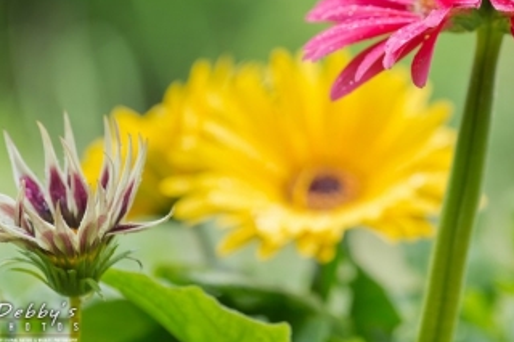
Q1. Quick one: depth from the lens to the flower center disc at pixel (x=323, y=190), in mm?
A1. Depth: 546 mm.

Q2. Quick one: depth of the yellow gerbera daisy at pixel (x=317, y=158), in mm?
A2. Depth: 551 mm.

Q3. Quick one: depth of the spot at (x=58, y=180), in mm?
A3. Depth: 378 mm.

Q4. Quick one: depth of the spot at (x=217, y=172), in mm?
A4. Depth: 500 mm.

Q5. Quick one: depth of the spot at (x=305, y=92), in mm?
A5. Depth: 544 mm.

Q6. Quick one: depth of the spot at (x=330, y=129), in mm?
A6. Depth: 557 mm.

